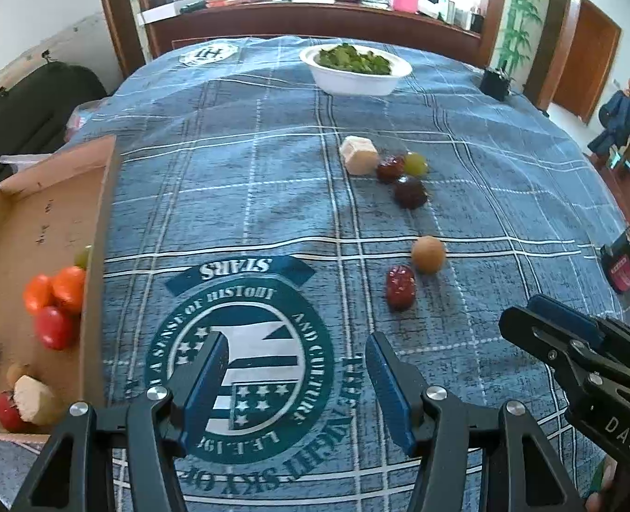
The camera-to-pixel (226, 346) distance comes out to 4.4 in.
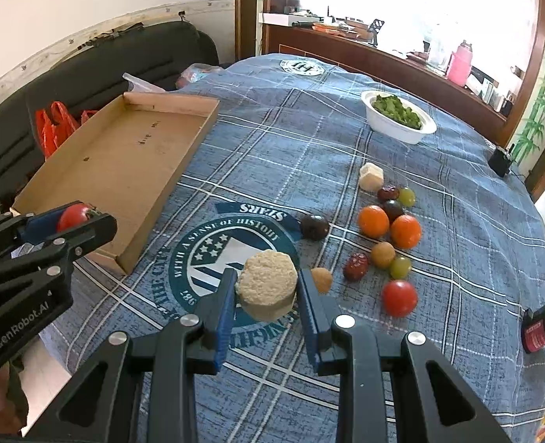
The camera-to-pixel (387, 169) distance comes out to 12.5 in.
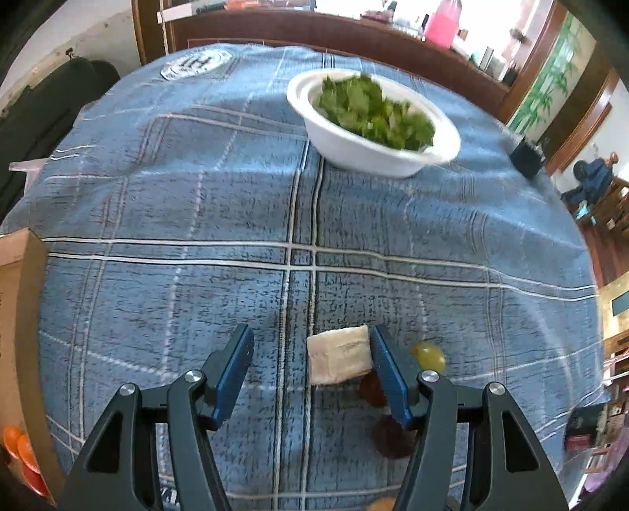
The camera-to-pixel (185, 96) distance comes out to 8.7 in.
